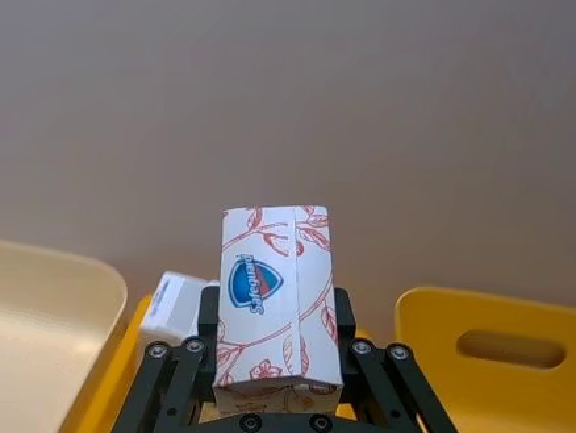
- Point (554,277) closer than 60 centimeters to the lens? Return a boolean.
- True
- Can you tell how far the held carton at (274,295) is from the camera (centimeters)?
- About 15.1 centimeters
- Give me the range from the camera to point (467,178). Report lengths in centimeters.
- About 35.1 centimeters
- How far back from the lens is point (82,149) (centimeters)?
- About 37.1 centimeters
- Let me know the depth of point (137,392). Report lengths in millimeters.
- About 134 millimeters
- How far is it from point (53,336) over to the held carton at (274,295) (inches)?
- About 14.2 inches
